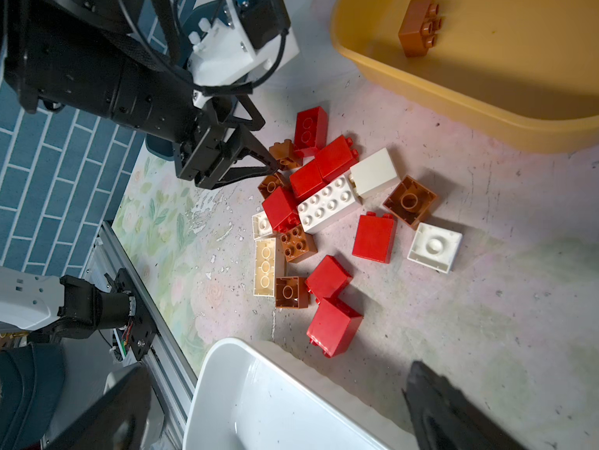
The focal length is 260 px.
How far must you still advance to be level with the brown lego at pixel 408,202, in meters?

0.158

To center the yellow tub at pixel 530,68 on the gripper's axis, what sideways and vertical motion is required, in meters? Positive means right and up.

(0.206, 0.098)

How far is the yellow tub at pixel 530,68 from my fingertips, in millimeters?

290

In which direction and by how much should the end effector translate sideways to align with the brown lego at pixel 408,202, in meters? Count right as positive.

0.123

